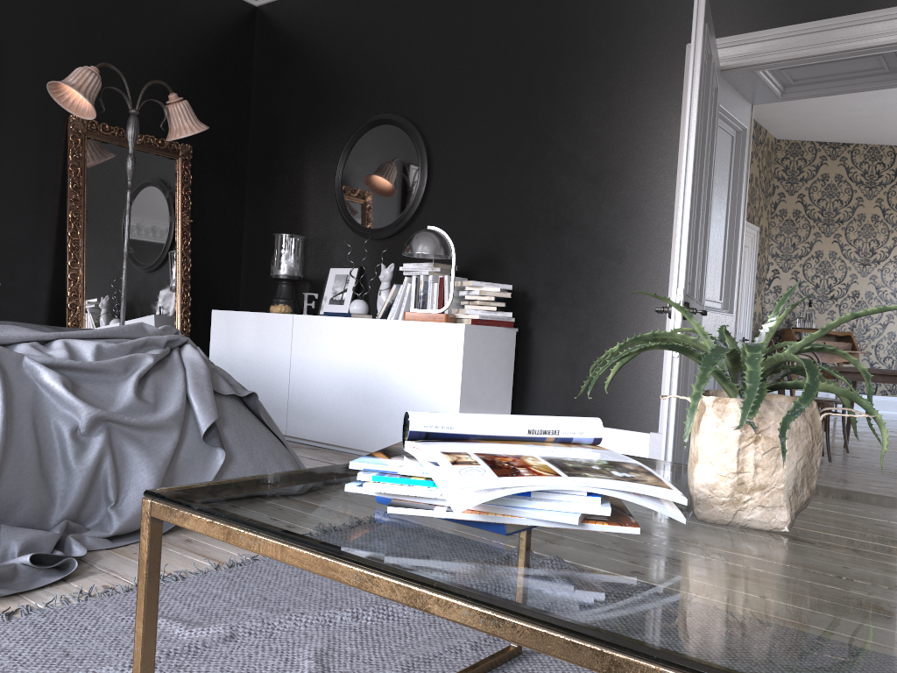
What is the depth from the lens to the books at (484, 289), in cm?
489.9
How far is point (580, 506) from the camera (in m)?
1.11
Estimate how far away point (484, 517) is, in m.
1.10
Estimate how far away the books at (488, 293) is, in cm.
488.1
